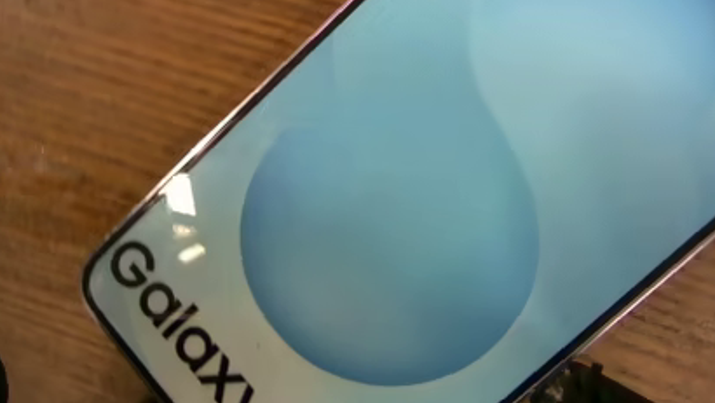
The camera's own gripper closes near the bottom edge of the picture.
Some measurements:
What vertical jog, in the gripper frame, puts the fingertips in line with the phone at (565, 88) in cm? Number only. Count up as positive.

4.5

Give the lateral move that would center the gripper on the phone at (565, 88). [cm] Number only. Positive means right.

5.0

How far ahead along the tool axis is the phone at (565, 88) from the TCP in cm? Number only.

2.5

